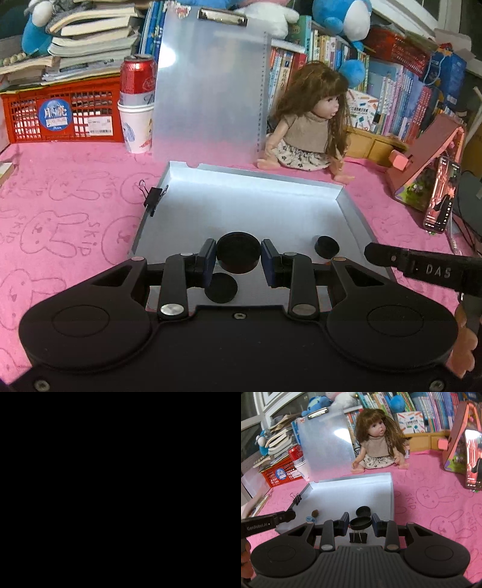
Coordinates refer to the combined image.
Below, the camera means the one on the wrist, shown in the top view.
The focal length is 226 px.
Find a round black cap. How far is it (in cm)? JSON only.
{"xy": [238, 253], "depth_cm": 15.8}
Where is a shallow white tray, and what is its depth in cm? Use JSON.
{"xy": [246, 192], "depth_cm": 35.3}
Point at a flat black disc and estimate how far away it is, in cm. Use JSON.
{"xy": [221, 287], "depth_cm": 21.1}
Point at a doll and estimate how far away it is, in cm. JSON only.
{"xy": [310, 126], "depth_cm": 43.5}
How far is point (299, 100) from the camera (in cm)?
40.1
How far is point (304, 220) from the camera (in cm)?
32.5
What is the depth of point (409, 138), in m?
0.611
